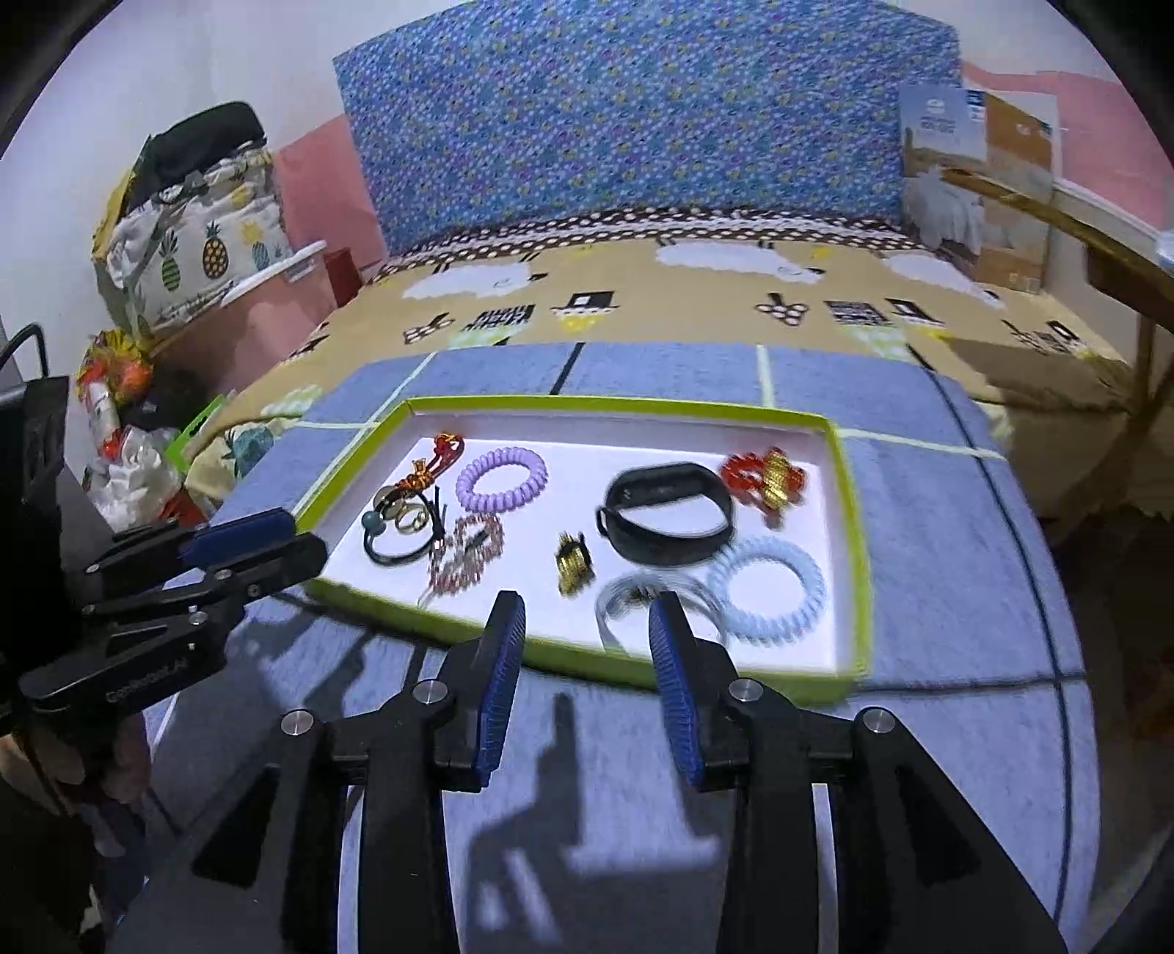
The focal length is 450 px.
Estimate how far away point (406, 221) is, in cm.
120.8
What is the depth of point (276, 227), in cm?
79.7
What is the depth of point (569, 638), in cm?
18.6
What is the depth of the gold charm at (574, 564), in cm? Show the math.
Actual size ≈ 2.6 cm
Edge pixels: (571, 536), (577, 592)
Size in the image = √((577 - 571)² + (592 - 536)²) = 56 px
Depth = focal length × actual size / size in the image = 450 × 2.6 / 56 = 20.9 cm
